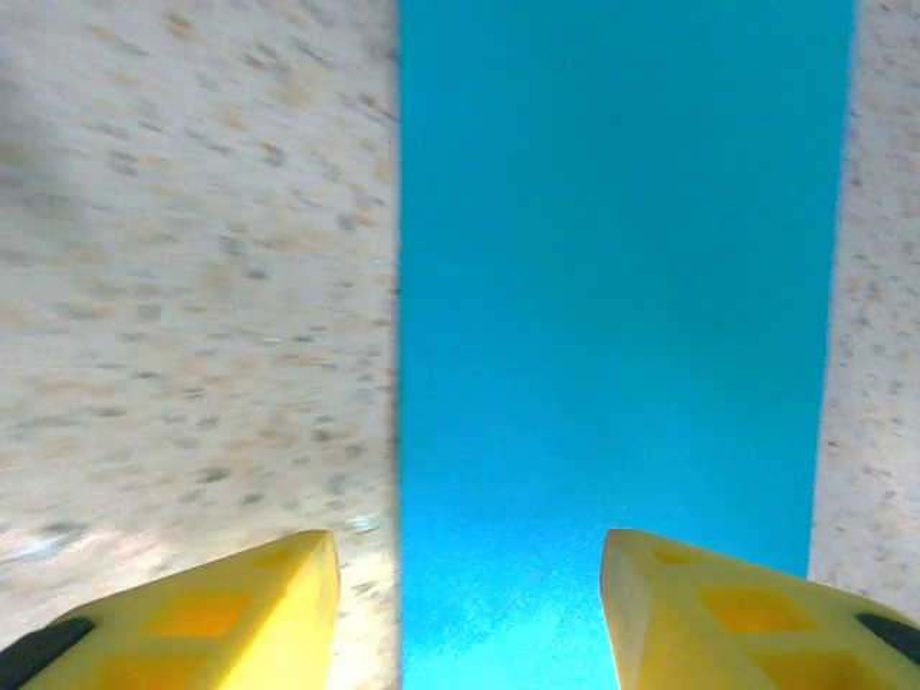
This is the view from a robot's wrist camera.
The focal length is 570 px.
> Relative to the gripper, is the paper at (610, 332) on the left?
(A) Yes (B) No
(B) No
> Along the gripper's forward direction, how far do the fingertips have left to the paper at (610, 332)?
(A) 10 mm (B) 21 mm (C) 5 mm (D) 46 mm
(D) 46 mm
